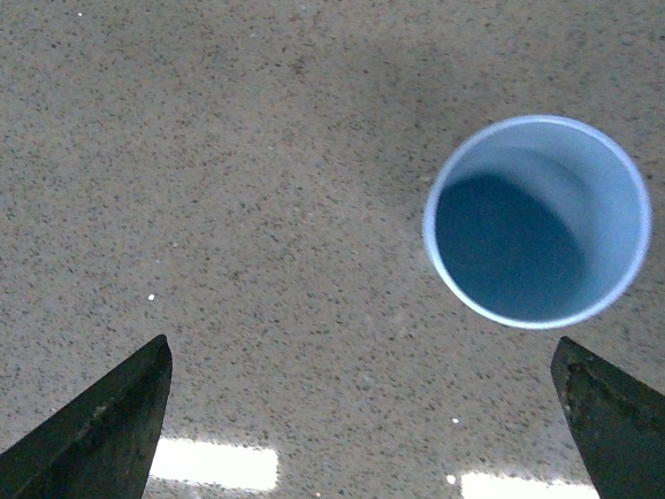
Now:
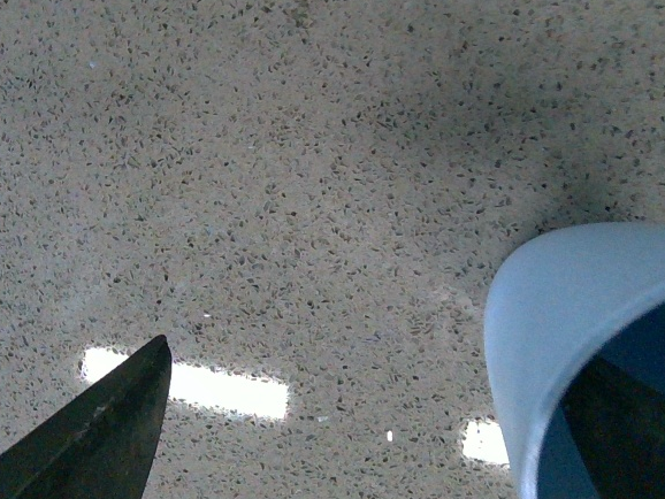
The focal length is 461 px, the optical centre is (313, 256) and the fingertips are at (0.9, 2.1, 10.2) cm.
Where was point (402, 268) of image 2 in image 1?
[373, 217]
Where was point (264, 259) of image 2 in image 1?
[281, 221]
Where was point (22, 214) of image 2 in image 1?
[109, 206]
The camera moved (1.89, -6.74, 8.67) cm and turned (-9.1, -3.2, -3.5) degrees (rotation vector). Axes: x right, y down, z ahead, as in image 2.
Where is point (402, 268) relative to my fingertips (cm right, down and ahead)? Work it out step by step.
Same point in image 1: (373, 217)
Lens distortion: small
Without the rotation = (373, 217) rotated by (9.1, 3.2, 3.5) degrees = (406, 146)
Shift in y = 146 − 268 = -122 px
Pixels from centre = 146 − 256 = -110 px
Depth = (focal length × move down − pixels from centre × move ahead) ÷ shift = (461 × (-6.74) − (-110) × 8.67) ÷ (-122) = (-3107.14 − (-953.7)) ÷ (-122) = -2153.44 ÷ (-122) = 17.7 cm
Right of the camera = (x − centre x) × depth ÷ focal length = (402 − 313) × 17.7 ÷ 461 = 3.4 cm
Down from the camera = (y − centre y) × depth ÷ focal length = (268 − 256) × 17.7 ÷ 461 = 0.5 cm
From the fingertips = (right, down, depth) − fingertips = (3.4, 0.5, 17.7) − (0.9, 2.1, 10.2) = (2.5, -1.6, 7.5) cm
If I closed now, would that point be between the fingertips? no
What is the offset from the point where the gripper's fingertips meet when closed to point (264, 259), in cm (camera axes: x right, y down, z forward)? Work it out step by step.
Same point in image 1: (281, 221)
Lens distortion: small
Without the rotation = (281, 221) rotated by (9.1, 3.2, 3.5) degrees = (311, 145)
Shift in y = 145 − 259 = -114 px
Pixels from centre = 145 − 256 = -111 px
Depth = (focal length × move down − pixels from centre × move ahead) ÷ shift = (461 × (-6.74) − (-111) × 8.67) ÷ (-114) = (-3107.14 − (-962.37)) ÷ (-114) = -2144.77 ÷ (-114) = 18.8 cm
Right of the camera = (x − centre x) × depth ÷ focal length = (264 − 313) × 18.8 ÷ 461 = -2.0 cm
Down from the camera = (y − centre y) × depth ÷ focal length = (259 − 256) × 18.8 ÷ 461 = 0.1 cm
From the fingertips = (right, down, depth) − fingertips = (-2.0, 0.1, 18.8) − (0.9, 2.1, 10.2) = (-2.9, -2.0, 8.6) cm
If I closed now, would that point be between the fingertips? no
